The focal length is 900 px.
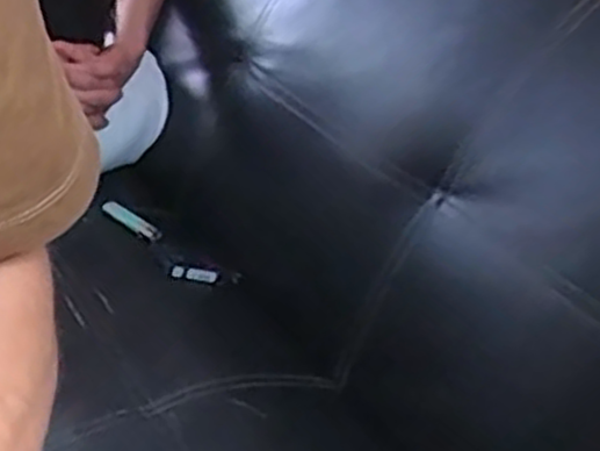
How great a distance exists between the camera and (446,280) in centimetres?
91.2

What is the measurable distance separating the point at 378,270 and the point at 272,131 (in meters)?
0.24

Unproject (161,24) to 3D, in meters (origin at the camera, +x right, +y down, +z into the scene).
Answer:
(-0.209, -0.304, 1.347)

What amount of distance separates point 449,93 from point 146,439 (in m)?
0.46

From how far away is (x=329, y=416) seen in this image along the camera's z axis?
872 mm

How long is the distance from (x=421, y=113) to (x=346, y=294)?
0.21m

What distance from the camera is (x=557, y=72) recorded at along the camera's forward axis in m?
0.90

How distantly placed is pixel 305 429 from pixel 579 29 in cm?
43.4

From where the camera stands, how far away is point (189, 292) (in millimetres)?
1053

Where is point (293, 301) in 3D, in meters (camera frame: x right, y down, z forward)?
(-0.013, 0.090, 1.091)

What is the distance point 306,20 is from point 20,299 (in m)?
0.85

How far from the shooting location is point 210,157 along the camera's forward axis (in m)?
1.20

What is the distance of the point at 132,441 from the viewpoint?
799 mm

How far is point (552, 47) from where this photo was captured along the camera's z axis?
0.89 m

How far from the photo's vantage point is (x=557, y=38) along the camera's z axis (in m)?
0.88

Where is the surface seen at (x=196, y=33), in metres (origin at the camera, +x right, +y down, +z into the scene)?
(-0.148, -0.274, 1.275)

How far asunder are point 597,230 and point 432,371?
22.8 cm

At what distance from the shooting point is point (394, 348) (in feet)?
3.18
